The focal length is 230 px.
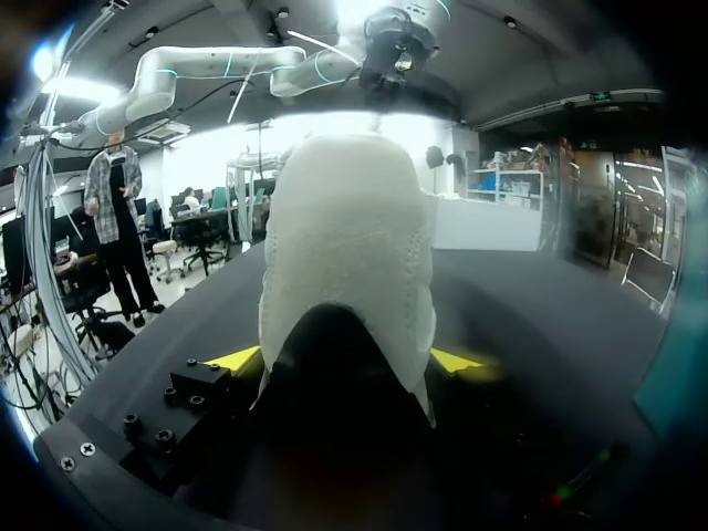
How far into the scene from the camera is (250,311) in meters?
0.205

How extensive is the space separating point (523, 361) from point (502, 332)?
4.0 cm

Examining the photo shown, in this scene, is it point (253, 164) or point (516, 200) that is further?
point (516, 200)

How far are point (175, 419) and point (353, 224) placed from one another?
0.086m

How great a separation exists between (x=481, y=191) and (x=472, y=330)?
15.769 feet

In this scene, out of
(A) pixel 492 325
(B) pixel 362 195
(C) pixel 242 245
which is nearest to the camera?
(B) pixel 362 195

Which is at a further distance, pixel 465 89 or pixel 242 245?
pixel 465 89

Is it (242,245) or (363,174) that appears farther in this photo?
(242,245)

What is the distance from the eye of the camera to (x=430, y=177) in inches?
176.04

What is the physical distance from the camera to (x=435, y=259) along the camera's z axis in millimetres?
361

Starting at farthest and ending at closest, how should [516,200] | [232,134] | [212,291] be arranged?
[232,134] > [516,200] > [212,291]

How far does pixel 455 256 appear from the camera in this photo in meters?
0.379

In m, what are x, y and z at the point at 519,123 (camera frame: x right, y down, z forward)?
(3.225, -2.711, 2.822)

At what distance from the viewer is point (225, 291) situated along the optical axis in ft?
0.817

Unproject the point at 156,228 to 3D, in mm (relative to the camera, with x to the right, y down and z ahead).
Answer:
(-3282, -689, 3003)

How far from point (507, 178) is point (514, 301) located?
4.093 metres

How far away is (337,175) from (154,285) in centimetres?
314.2

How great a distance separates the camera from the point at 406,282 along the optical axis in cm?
7.6

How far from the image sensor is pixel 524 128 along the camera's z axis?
9.292 ft

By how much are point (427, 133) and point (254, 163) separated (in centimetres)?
408.5

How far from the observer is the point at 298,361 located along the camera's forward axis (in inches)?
2.62

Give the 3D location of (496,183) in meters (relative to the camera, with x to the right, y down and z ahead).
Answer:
(2.690, -1.537, 3.384)

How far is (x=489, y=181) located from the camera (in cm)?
361.4
